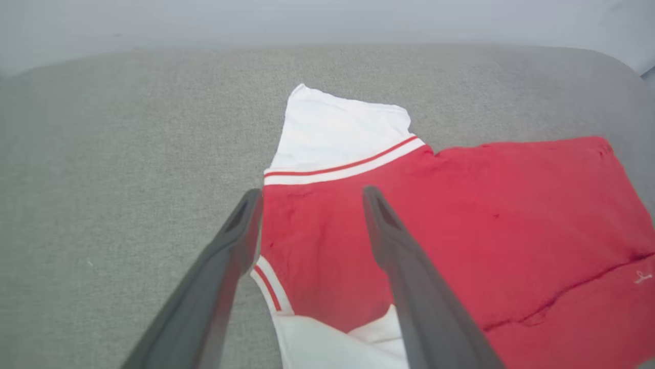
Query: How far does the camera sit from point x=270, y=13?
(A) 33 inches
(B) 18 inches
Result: B
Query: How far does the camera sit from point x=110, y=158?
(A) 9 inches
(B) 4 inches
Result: A
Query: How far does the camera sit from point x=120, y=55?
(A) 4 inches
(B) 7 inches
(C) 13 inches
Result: C
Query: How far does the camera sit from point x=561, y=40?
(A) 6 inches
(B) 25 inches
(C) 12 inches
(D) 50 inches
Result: B
